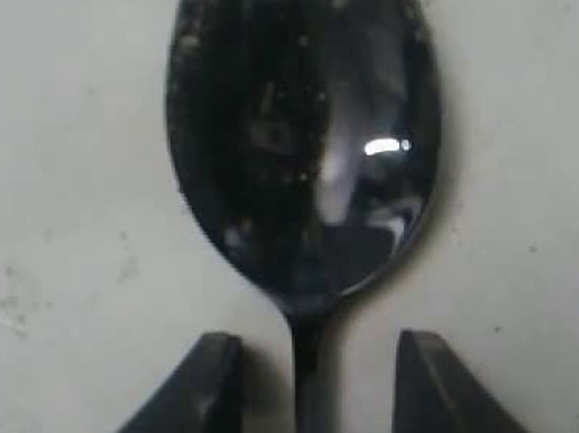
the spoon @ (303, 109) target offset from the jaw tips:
Left: 0 centimetres; up: 5 centimetres; back: 0 centimetres
